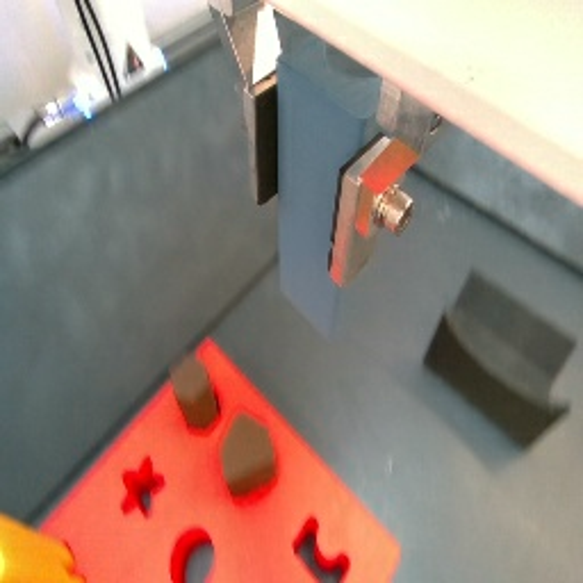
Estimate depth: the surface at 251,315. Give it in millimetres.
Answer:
451 millimetres from the camera.
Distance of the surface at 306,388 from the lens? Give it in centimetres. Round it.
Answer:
Roughly 40 centimetres from the viewpoint.
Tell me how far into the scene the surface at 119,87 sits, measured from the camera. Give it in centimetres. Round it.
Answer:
Estimated at 51 centimetres.
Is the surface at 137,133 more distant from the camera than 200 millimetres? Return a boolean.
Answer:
True
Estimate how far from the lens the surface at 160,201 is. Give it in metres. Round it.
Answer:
About 0.40 metres.
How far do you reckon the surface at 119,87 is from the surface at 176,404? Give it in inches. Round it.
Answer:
About 15 inches apart.
